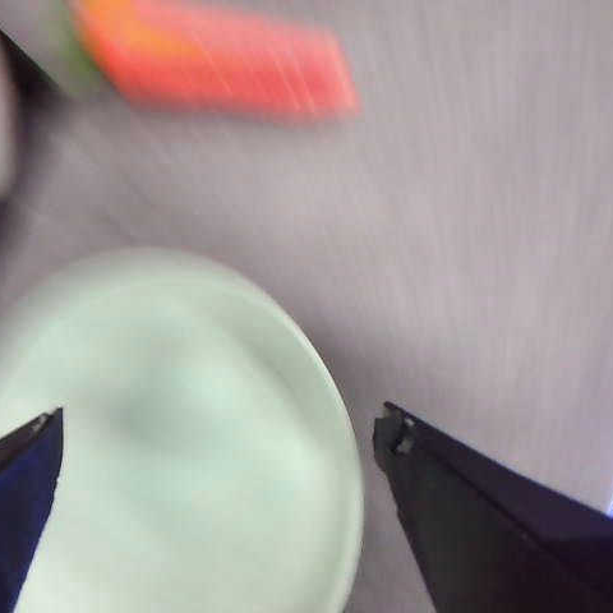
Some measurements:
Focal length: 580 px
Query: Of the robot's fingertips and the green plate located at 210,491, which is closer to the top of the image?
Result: the robot's fingertips
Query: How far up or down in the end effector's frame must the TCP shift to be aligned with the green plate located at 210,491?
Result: 104 mm down
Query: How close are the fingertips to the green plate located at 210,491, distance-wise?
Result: 150 mm
